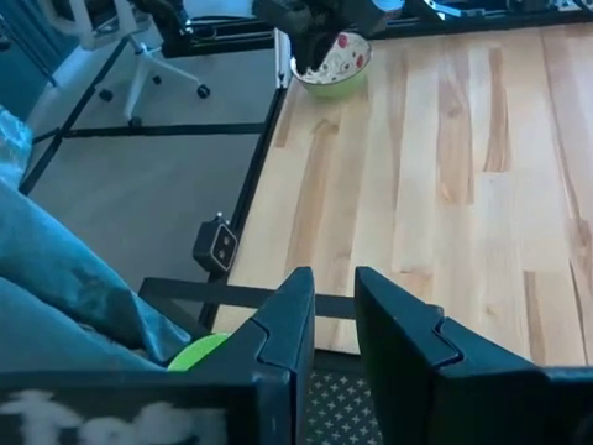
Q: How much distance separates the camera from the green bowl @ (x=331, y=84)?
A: About 56.7 cm.
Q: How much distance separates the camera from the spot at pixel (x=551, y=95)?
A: About 51.3 cm.
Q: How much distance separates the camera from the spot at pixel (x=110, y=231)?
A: About 173.4 cm.
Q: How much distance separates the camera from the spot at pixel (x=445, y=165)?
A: About 49.3 cm.
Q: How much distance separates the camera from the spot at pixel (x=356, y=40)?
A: About 59.8 cm.
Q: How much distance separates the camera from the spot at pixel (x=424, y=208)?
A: About 46.8 cm.
